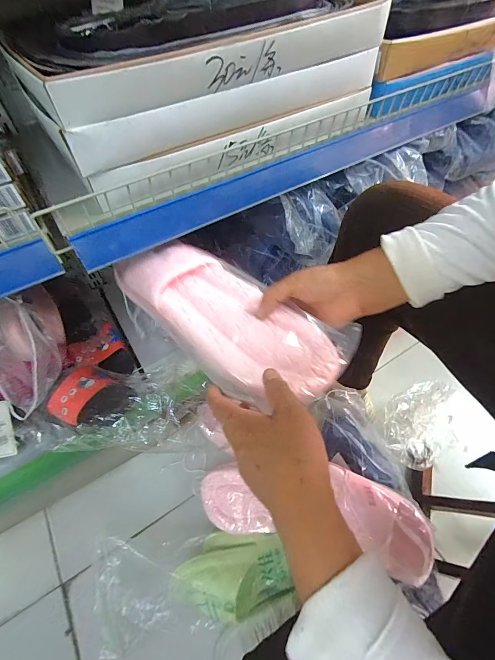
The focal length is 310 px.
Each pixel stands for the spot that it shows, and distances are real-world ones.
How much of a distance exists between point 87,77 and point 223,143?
0.150 metres

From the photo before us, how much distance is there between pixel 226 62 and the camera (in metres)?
0.312

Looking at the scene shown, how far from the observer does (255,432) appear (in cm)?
23.7

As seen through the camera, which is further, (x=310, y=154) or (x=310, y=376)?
(x=310, y=154)

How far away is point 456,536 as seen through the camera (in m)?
0.596

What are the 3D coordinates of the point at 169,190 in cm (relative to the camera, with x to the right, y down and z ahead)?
(-9.4, -16.8, 37.7)

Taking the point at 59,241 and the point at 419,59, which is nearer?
the point at 59,241

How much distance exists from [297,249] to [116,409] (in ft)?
1.178

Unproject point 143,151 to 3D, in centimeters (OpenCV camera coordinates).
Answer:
(-11.0, -18.8, 33.3)

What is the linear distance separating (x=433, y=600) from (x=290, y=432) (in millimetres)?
467

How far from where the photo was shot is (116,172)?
0.326 m

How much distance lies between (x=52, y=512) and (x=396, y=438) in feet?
2.319

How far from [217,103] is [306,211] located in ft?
0.670

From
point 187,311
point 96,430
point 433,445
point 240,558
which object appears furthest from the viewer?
point 433,445

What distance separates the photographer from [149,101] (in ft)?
0.984

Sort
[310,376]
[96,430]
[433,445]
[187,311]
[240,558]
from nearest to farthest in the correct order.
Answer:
1. [310,376]
2. [187,311]
3. [96,430]
4. [240,558]
5. [433,445]

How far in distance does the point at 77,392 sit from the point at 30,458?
0.171 m

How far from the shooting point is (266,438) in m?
0.228

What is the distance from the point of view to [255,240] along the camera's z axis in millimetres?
586

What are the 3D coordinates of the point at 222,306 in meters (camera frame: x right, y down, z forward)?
(-0.029, -0.028, 0.371)

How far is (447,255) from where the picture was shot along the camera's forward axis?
301 millimetres

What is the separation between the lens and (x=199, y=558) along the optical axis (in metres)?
0.505

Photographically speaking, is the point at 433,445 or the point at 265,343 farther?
the point at 433,445
